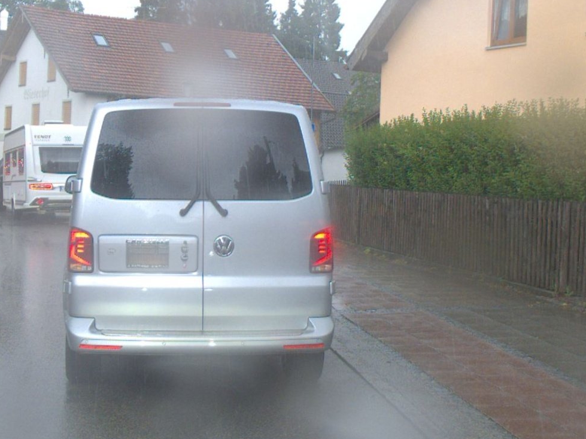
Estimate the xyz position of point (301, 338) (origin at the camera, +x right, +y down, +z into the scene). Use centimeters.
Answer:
(5, 73, 631)

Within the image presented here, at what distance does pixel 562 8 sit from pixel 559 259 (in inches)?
343

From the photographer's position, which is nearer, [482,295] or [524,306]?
[524,306]

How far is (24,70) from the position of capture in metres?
51.6

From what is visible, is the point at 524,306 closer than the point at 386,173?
Yes

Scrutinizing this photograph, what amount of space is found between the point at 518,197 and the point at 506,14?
912 centimetres

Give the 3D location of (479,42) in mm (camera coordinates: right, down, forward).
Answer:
(3901, -3569, 20718)

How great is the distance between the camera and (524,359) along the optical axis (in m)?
7.90

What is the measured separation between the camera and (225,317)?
6.23 m

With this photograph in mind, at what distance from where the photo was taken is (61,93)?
47577mm

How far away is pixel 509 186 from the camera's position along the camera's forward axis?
12801 millimetres

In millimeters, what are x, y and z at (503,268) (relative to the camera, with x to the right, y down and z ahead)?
(2690, 594, 12818)

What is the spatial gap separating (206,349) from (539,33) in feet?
48.8

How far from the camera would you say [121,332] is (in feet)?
19.8

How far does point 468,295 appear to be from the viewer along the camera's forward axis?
11.5m

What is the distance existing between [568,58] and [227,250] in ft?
46.0

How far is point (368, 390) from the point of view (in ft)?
20.9

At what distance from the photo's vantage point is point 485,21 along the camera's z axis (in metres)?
20.6

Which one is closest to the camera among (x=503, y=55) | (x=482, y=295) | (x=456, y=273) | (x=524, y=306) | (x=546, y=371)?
(x=546, y=371)

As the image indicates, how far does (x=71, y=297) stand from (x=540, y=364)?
3.76 m

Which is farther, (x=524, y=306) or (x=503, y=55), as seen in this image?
(x=503, y=55)

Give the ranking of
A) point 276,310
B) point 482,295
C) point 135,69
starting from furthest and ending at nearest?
point 135,69 > point 482,295 > point 276,310

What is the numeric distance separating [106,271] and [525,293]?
697 cm
